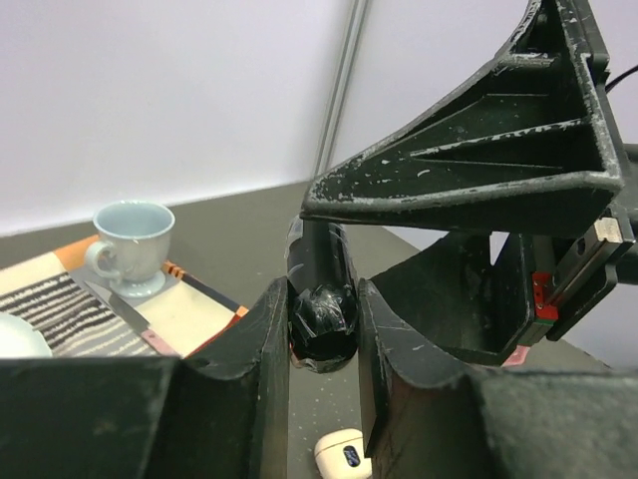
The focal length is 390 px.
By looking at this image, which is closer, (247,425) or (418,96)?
(247,425)

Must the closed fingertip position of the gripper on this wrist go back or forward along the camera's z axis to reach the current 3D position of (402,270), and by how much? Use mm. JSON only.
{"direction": "forward", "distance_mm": 50}

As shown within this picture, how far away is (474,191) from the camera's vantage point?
102 millimetres

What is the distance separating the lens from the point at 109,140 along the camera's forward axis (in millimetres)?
580

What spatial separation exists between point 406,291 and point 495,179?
0.092 meters

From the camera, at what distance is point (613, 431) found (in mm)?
30

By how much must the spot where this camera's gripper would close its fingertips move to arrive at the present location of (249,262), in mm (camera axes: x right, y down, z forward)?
(-114, 15, 442)

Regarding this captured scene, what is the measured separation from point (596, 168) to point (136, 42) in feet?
2.019

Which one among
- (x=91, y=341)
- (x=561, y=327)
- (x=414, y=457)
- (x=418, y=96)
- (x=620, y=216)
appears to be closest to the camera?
(x=414, y=457)

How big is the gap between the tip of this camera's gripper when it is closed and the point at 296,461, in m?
0.272

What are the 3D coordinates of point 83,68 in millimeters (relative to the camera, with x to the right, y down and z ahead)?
(-321, -228, 512)

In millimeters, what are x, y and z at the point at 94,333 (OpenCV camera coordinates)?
(-245, 100, 410)

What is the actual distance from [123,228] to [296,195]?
1.403 feet

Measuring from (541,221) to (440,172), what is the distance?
0.031 metres

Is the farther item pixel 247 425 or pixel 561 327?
pixel 561 327

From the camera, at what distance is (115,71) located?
21.31 inches

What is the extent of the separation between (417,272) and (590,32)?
0.387 ft

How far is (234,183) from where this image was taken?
0.795 m

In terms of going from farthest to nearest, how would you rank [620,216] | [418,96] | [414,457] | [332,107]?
[332,107], [418,96], [620,216], [414,457]

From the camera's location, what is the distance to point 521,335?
15.0 centimetres

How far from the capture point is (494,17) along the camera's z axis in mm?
630

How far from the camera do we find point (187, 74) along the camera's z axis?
61.6 centimetres

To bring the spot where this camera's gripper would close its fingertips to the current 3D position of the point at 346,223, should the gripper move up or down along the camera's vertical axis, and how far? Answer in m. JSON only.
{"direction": "up", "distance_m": 0.024}

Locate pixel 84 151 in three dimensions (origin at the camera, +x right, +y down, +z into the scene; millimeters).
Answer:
(-350, -130, 563)

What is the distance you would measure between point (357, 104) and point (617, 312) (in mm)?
617

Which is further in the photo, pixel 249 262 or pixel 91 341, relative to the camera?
pixel 249 262

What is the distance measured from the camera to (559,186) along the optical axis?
0.300 ft
